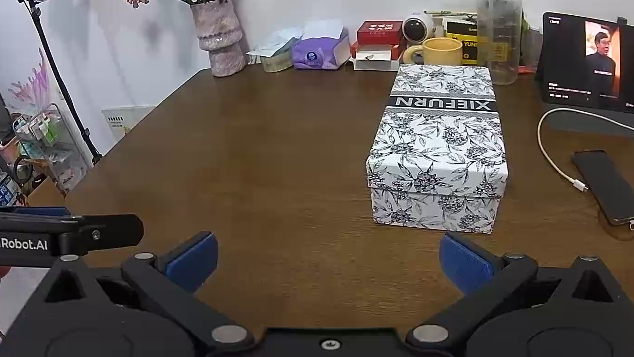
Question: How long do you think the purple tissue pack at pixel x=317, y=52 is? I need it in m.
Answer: 0.146 m.

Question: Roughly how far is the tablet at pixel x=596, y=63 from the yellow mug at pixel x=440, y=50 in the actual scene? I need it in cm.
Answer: 33.3 cm.

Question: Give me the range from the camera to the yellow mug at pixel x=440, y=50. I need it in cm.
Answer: 65.3 cm.

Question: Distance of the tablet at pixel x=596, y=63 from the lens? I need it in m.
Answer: 0.519 m.

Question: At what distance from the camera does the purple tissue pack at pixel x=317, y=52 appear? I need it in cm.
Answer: 79.2 cm.

